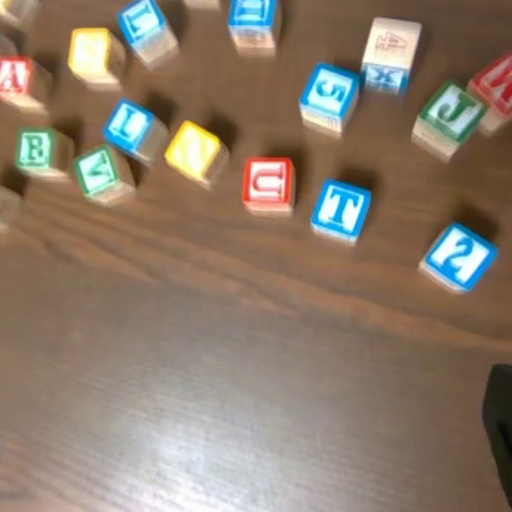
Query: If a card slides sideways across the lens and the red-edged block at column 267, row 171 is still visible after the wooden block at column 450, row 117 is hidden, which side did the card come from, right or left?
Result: right
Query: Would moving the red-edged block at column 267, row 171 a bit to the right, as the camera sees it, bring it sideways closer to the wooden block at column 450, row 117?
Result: yes
